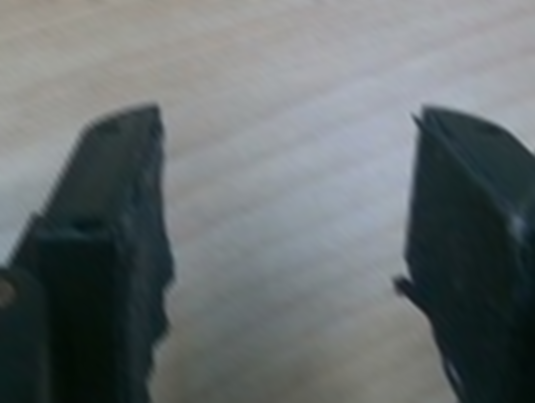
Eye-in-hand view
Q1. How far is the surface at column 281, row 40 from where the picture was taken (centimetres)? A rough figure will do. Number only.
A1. 15

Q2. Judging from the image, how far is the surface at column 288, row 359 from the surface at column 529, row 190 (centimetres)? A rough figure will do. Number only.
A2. 5

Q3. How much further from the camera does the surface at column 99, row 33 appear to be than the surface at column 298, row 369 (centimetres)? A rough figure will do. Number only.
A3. 2

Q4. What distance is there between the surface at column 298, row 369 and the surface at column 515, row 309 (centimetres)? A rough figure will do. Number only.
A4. 5

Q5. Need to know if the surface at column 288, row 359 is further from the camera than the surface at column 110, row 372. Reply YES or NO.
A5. YES

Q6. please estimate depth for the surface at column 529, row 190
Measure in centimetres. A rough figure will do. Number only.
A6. 9

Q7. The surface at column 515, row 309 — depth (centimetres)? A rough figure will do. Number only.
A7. 8

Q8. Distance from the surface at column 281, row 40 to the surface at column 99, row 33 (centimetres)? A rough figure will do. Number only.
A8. 4

